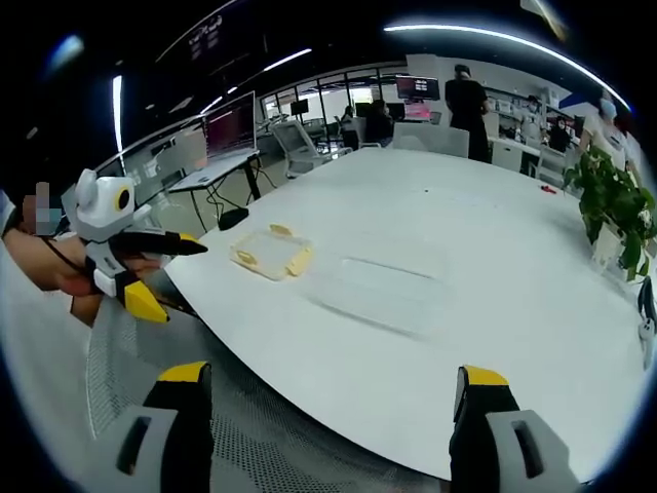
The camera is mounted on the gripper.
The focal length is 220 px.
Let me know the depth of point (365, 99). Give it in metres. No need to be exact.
3.61
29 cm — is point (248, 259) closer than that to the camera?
No
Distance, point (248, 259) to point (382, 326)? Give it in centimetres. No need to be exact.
26
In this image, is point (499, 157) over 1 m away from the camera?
Yes
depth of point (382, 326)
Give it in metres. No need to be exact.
0.26
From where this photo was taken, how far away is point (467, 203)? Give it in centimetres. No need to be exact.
46
